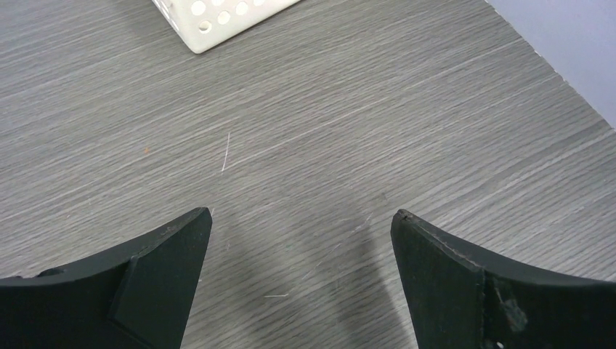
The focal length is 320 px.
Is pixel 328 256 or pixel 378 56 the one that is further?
pixel 378 56

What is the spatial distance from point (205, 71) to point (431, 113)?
6.52 inches

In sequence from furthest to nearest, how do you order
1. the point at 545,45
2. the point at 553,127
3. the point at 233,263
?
the point at 545,45 → the point at 553,127 → the point at 233,263

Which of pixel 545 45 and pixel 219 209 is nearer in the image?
pixel 219 209

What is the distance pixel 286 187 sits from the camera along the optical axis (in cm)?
19.7

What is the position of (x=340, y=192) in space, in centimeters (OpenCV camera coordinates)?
(2.2, 0.8, 19.4)

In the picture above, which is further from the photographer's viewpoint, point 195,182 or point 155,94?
point 155,94

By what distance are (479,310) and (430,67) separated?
0.647 feet

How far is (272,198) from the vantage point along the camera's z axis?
194 millimetres

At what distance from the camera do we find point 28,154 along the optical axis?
0.690ft

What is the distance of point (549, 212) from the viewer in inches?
7.34

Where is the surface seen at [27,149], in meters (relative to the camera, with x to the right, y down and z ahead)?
(-0.189, -0.020, 0.212)

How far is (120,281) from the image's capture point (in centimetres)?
7.8

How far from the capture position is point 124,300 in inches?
3.16

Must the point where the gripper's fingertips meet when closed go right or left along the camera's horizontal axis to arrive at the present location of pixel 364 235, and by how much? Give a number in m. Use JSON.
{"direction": "right", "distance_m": 0.038}

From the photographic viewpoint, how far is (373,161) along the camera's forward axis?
7.95 inches

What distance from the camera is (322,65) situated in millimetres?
233

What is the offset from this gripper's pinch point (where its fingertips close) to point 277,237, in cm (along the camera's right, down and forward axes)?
(-1.3, 1.6, 3.6)

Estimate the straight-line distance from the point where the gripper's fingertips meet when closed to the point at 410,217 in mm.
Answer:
51

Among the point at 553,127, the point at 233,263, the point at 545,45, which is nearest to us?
the point at 233,263

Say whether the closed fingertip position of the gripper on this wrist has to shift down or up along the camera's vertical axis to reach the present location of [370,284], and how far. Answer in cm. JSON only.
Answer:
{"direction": "down", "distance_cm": 4.1}

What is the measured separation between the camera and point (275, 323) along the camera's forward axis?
0.17 m

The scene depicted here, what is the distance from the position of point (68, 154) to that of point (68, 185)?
0.077 ft

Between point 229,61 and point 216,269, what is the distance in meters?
0.15

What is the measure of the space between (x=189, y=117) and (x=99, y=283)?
16.5 centimetres

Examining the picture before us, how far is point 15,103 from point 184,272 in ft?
0.71

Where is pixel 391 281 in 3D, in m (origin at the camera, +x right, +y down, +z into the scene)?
(0.049, 0.057, 0.174)
